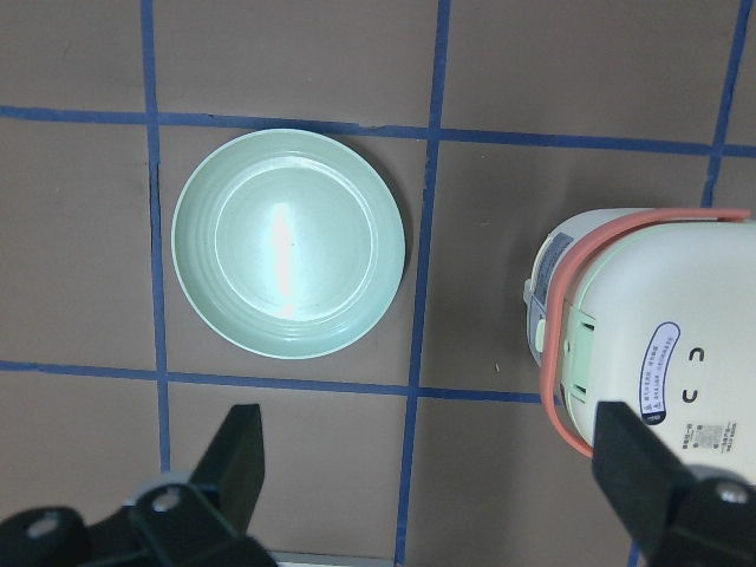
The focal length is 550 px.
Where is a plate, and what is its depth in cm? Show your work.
Location: (287, 233)
Opposite edges: (171, 244), (404, 244)
Apparent span = 404 - 171 = 233 px
Real span: about 20.5 cm
Distance from the camera = focal length * real span / apparent span = 550 * 20.5 / 233 = 48.4 cm
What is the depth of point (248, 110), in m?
0.473
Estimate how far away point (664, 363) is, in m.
0.309
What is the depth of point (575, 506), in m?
0.530
